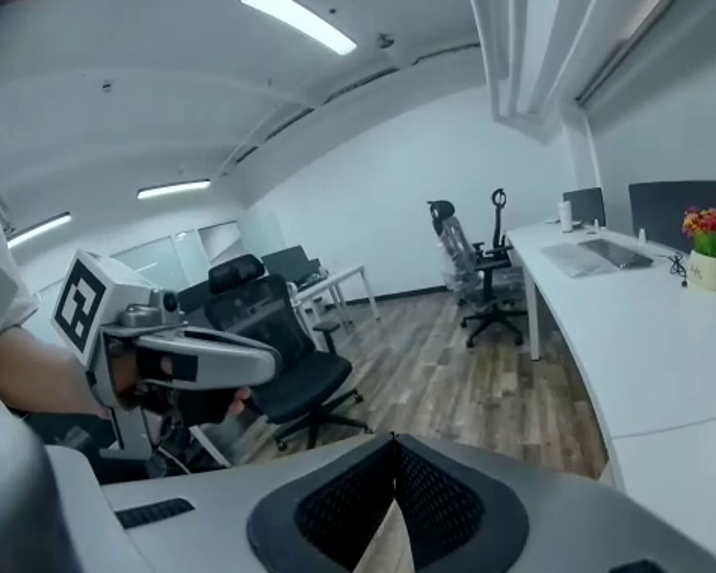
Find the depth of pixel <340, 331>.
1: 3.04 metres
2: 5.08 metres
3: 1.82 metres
1: 3.04 metres
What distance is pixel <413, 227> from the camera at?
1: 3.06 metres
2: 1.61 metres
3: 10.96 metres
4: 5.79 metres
1: 3.06 metres
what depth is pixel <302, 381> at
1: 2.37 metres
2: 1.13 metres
2: 1.13 metres
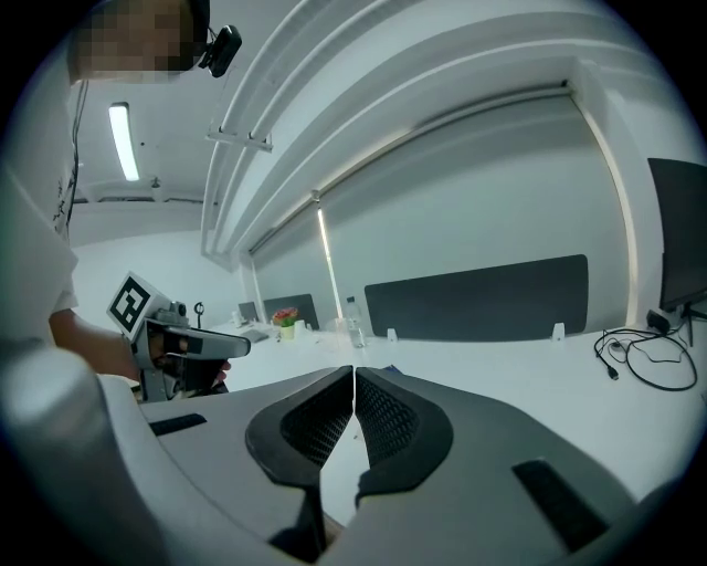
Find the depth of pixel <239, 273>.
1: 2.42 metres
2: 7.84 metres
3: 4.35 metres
1: 2.42 metres
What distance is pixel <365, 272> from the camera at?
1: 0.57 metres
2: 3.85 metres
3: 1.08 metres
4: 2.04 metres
3: 1.08 metres
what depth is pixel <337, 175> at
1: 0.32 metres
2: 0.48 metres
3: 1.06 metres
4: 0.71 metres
3: 1.06 metres
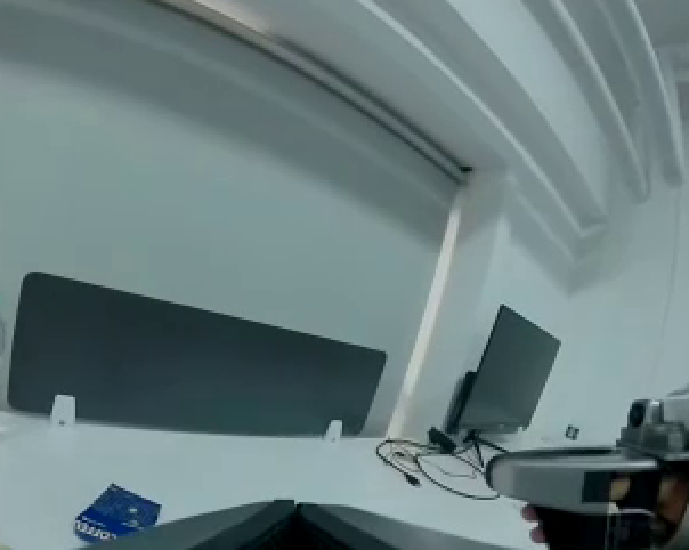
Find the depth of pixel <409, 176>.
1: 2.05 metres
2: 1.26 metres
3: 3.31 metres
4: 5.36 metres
2: 1.26 metres
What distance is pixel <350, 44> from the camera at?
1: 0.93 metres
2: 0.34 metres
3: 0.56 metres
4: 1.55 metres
1: 0.93 metres
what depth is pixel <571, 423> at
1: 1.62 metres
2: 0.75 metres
1: 1.62 metres
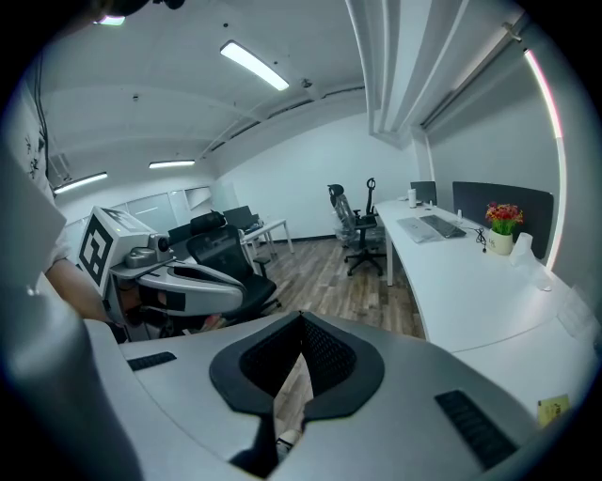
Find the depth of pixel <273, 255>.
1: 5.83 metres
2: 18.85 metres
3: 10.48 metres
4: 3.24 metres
4: 3.24 metres
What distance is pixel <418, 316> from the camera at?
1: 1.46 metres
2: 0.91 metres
2: 0.91 metres
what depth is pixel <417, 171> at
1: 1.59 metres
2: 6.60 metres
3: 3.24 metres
1: 1.59 metres
